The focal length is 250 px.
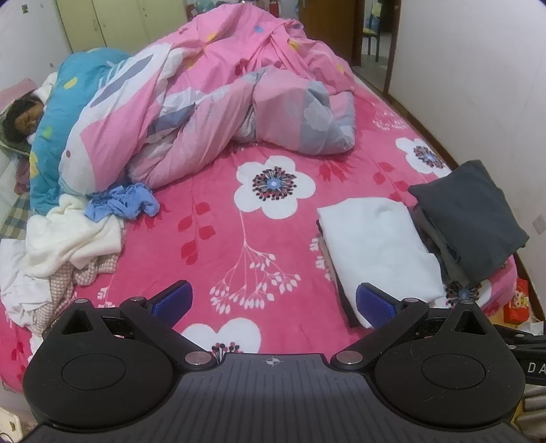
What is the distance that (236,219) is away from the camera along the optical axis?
26.04 inches

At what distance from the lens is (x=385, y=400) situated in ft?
0.147

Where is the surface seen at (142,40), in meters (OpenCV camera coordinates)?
(-0.936, -1.304, 1.240)

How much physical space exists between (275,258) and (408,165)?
526 mm

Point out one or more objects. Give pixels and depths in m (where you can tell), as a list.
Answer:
- bed (273, 238): 0.624 m
- rumpled pink quilt (218, 102): 0.659 m
- sleeping person (20, 119)

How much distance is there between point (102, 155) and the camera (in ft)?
1.783

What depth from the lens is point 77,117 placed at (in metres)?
0.518

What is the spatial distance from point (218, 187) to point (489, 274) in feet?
2.385

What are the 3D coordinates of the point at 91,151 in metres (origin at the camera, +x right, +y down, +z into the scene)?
(-0.486, -0.197, 0.521)

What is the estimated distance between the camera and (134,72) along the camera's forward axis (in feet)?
1.804

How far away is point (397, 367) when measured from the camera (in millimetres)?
54

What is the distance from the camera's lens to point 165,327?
0.075 meters

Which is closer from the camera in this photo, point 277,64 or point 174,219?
point 174,219

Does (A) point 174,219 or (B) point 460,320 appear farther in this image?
(A) point 174,219

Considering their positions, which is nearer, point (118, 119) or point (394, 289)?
point (394, 289)

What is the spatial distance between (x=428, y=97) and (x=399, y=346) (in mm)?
1815

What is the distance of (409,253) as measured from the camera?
478 millimetres

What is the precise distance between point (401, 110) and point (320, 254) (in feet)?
5.480
